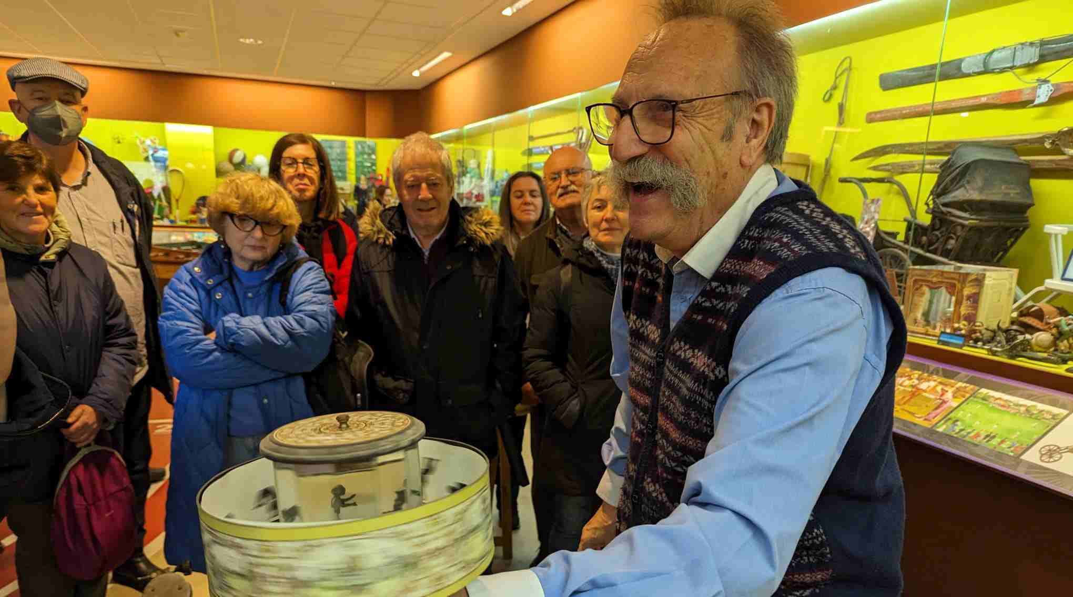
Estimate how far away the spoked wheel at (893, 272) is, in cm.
241.2
